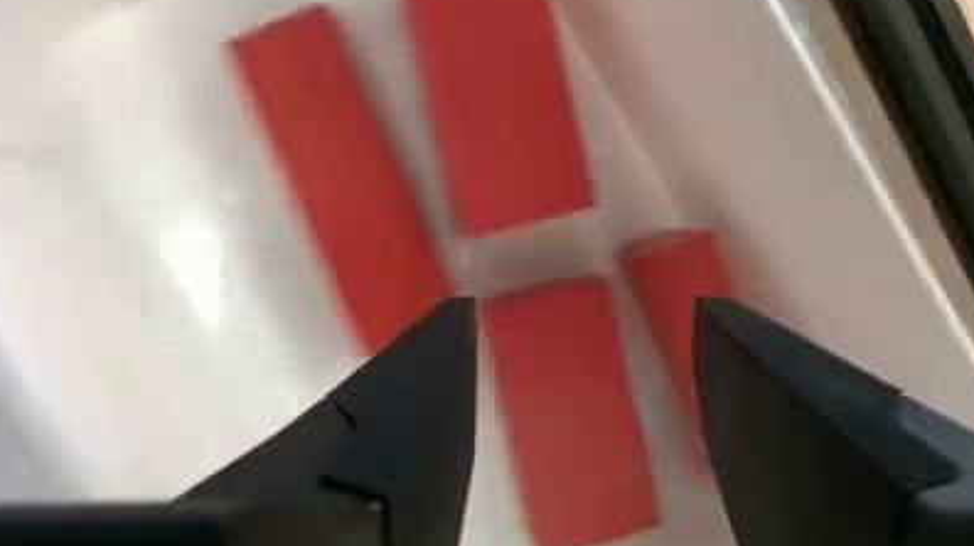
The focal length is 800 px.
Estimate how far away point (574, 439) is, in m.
0.180
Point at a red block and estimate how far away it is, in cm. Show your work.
Position in the image: (301, 84)
Endpoints: (297, 198), (393, 155)
Span in the image = √((393 − 297)² + (198 − 155)²) = 105 px
Actual span ≈ 2.3 cm
Distance from the camera = focal length × actual span / span in the image = 800 × 2.3 / 105 = 17.5 cm
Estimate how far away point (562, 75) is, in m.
0.168
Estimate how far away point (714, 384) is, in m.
0.100
